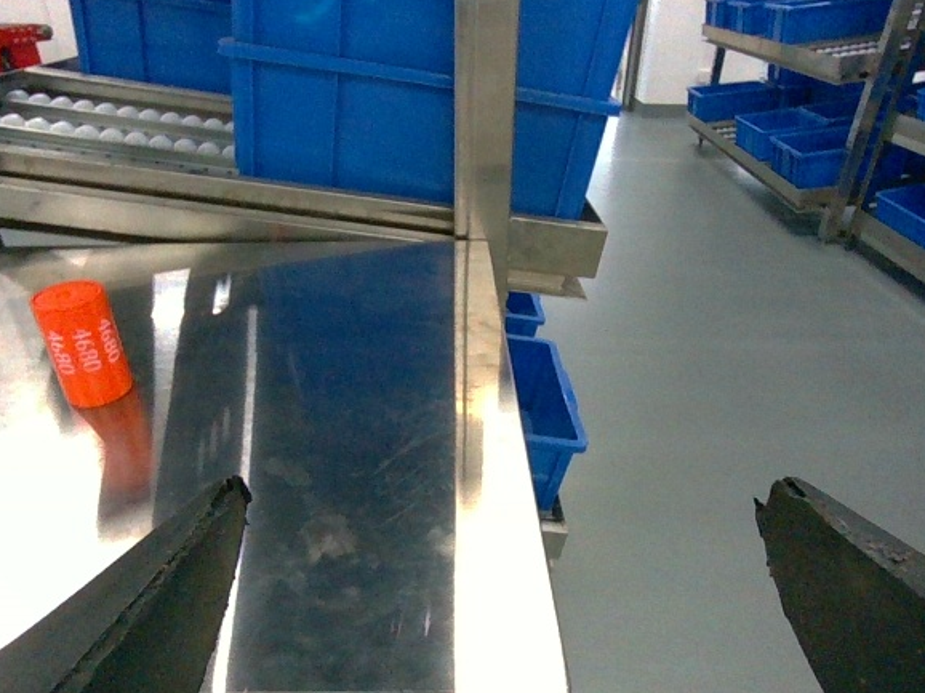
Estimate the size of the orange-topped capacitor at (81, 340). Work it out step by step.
True size ≈ 9.1 cm
Endpoints: (62, 282), (103, 404)
Size in the image = √((103 − 62)² + (404 − 282)²) = 129 px
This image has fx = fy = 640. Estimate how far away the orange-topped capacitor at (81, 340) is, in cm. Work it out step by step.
Distance from the camera = focal length × true size ÷ size in the image = 640 × 9.1 ÷ 129 = 45.1 cm
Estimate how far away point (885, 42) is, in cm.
244.4
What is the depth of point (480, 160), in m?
0.70
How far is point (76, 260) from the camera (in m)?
0.71
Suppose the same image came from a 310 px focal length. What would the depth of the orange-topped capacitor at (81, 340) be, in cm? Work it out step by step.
Distance from the camera = focal length × true size ÷ size in the image = 310 × 9.1 ÷ 129 = 21.9 cm
